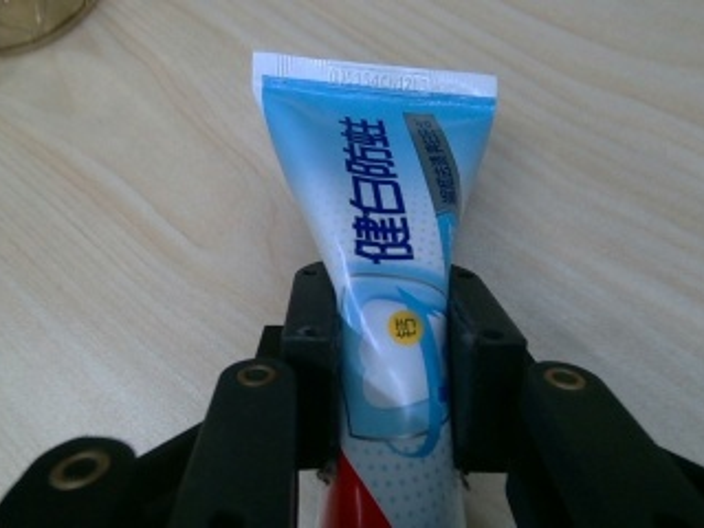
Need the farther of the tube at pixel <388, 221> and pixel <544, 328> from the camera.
Pixel <544, 328>.
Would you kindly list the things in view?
Tube, black gripper jaws, wood-grain surface, clear brownish object
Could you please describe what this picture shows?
A black two-jawed gripper is holding a blue, white and red tube with Chinese writing on it over a pale wood-grain surface, with part of a clear brownish object in the top left corner.
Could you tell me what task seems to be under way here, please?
The gripper seems to be picking up or holding a tube that looks like toothpaste.
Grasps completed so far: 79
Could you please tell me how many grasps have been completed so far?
So far, 79 grasps have been completed.
